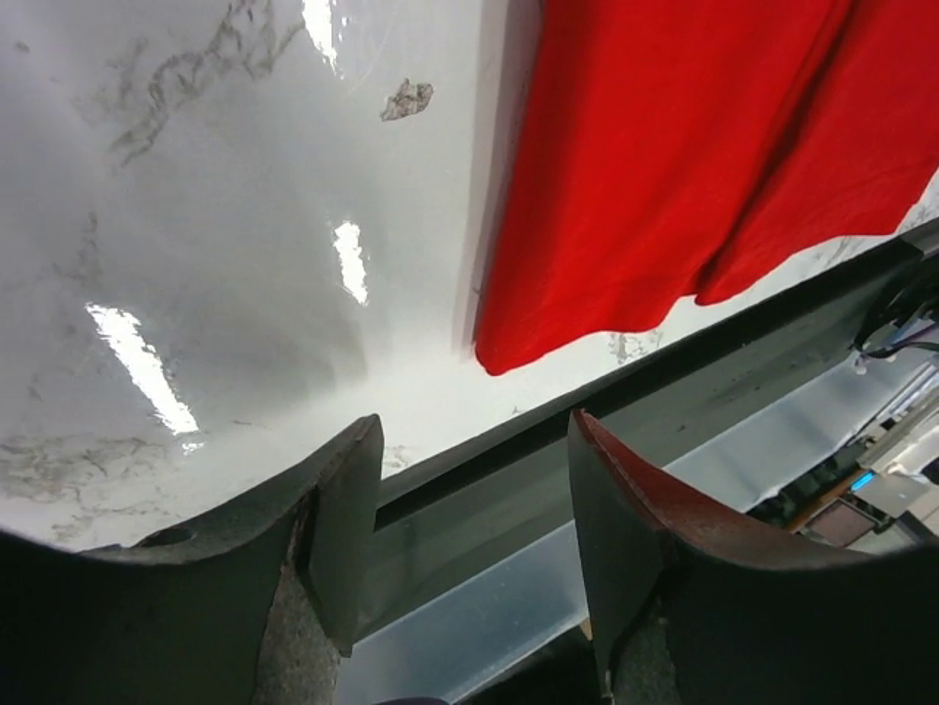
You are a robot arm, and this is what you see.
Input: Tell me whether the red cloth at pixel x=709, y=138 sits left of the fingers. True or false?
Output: false
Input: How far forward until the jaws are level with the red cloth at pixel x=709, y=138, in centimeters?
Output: 6.4 cm
